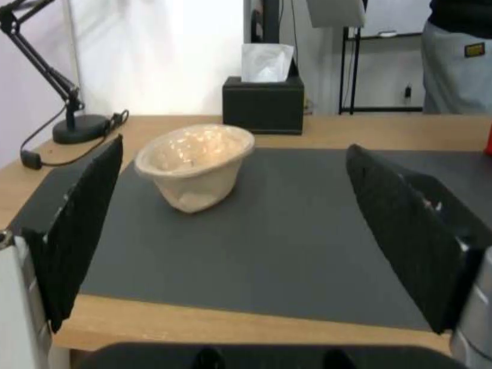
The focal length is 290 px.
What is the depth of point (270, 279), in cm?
35.3
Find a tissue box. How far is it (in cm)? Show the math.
Location: (264, 107)
Opposite edges: (222, 105), (303, 105)
Size in pixels = 303 - 222 = 81 px
Actual size ≈ 19.9 cm
Distance from the camera = focal length * actual size / size in pixels = 290 * 19.9 / 81 = 71.2 cm
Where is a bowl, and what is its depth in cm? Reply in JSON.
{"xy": [204, 175], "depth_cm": 42.6}
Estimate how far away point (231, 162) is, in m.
0.445
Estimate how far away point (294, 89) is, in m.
0.704
